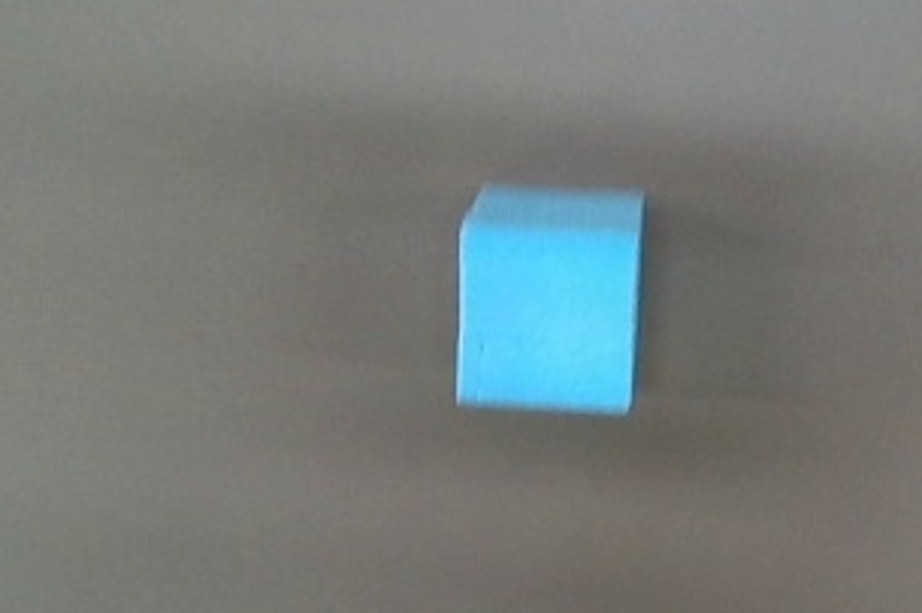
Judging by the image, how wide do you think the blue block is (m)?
approx. 0.057 m

